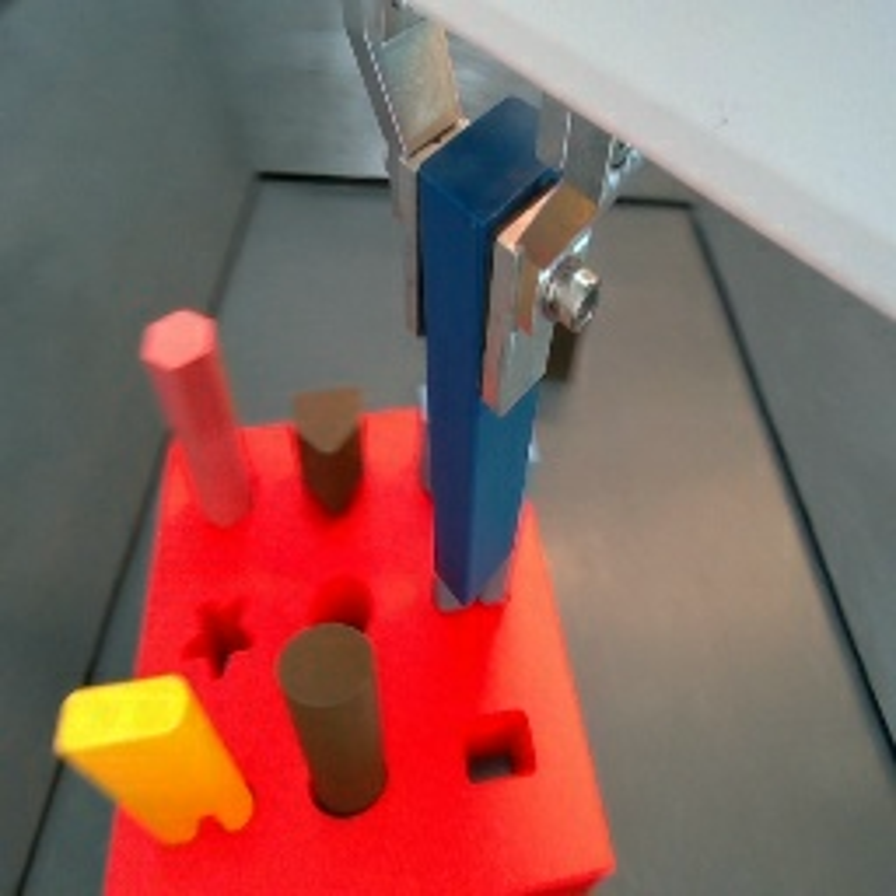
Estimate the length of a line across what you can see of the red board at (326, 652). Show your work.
Real size: about 22.8 cm
Edges: (141, 652), (561, 652)
Size in pixels = 561 - 141 = 420 px
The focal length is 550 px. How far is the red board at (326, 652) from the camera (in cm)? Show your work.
Distance from the camera = focal length * real size / size in pixels = 550 * 22.8 / 420 = 29.9 cm
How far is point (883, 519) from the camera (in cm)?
37.8
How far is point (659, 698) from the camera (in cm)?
34.5
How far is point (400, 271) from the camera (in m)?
0.548
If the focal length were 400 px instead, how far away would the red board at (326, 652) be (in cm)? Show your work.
Distance from the camera = focal length * real size / size in pixels = 400 * 22.8 / 420 = 21.7 cm
